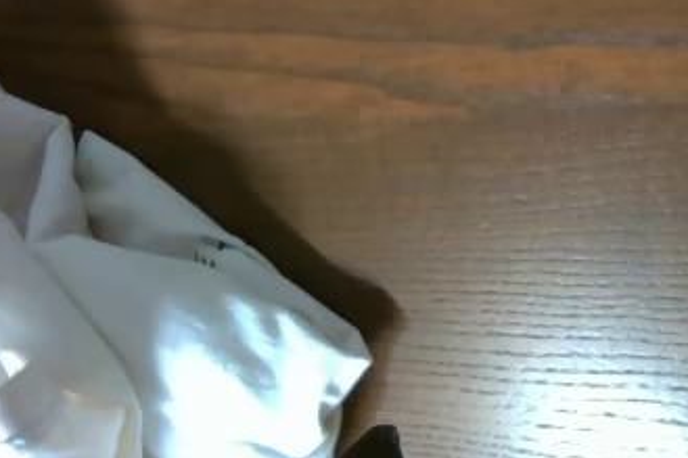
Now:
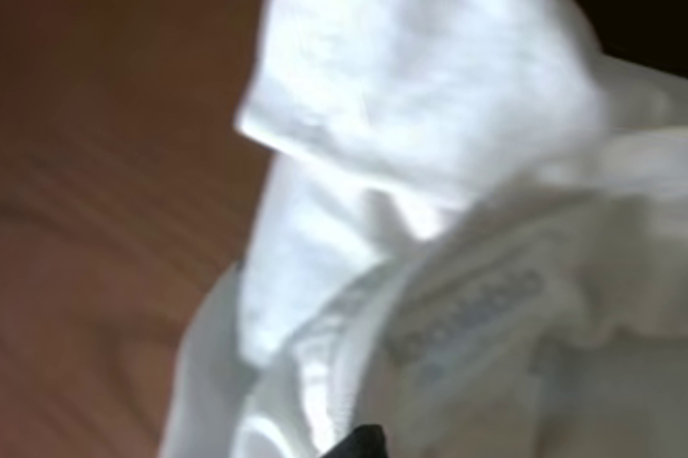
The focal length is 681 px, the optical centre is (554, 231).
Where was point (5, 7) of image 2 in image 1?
out of view
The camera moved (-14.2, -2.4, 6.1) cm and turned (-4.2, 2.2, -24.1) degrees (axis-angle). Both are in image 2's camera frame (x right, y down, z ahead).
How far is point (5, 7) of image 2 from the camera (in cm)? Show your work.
Match in image 1: out of view, so can't triangulate
Depth by eye ≈ 27.0 cm
